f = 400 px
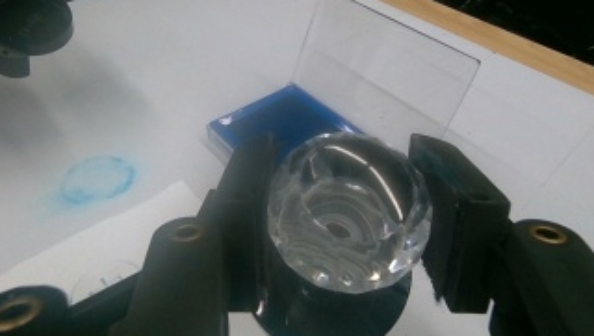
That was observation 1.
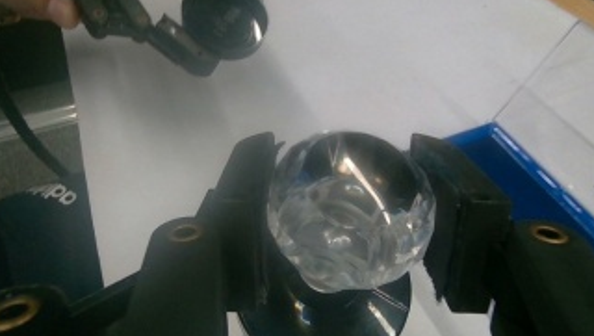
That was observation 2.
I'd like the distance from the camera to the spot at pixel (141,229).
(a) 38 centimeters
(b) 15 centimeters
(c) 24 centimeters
c
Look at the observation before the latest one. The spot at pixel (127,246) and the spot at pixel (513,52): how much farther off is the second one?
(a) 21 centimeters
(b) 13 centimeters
a
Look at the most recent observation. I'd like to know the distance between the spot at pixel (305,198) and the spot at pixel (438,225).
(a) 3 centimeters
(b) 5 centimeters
a
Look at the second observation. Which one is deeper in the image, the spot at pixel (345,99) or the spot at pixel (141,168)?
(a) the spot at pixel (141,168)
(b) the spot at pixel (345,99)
b
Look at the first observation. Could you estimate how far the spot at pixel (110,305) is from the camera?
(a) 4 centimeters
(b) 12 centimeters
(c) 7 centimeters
c
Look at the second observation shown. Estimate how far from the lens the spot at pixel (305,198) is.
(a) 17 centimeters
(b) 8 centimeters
b
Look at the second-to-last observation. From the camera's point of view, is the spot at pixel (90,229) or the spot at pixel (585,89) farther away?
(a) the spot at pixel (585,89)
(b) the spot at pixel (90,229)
a
